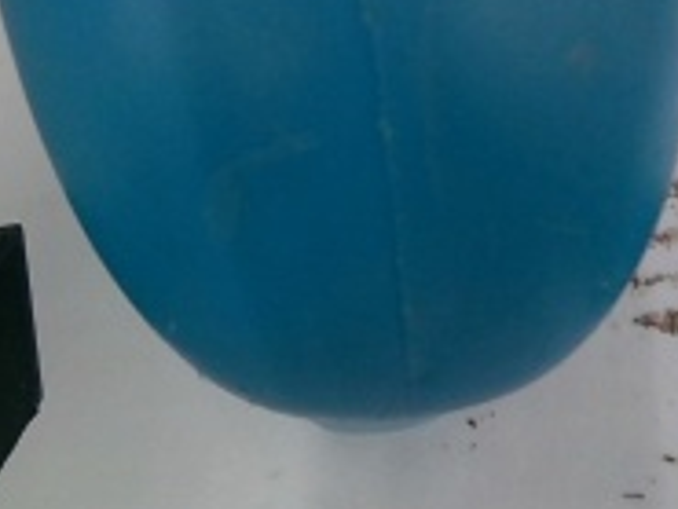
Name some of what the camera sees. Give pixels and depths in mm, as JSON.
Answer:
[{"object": "bottle", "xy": [335, 82], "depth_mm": 68}]

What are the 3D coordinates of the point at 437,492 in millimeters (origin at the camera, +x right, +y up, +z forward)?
(24, -58, 197)

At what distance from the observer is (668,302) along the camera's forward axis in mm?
204

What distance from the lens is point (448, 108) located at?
6.7cm

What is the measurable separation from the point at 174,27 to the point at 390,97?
0.77 inches

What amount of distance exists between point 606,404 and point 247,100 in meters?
0.158

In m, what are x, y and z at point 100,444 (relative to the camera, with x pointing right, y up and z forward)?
(-0.060, -0.048, 0.203)

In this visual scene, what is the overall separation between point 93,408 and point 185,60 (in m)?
0.156

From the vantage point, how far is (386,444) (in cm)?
20.0

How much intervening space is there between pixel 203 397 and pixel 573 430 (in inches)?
3.63

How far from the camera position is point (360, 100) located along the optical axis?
0.069m

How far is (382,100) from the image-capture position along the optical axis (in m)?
0.069

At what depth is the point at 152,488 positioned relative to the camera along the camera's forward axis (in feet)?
0.657

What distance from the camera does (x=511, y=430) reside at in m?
0.199

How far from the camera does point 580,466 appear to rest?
19.7 cm
